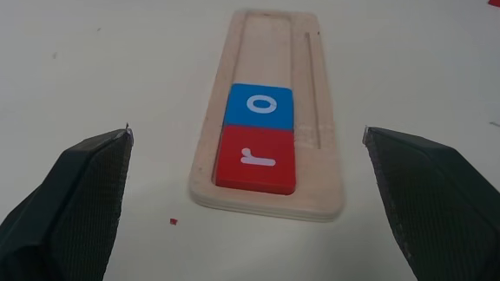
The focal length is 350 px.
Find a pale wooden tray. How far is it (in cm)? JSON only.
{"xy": [270, 47], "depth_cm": 22.2}
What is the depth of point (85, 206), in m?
0.070
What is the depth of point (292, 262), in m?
0.117
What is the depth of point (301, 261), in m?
0.117
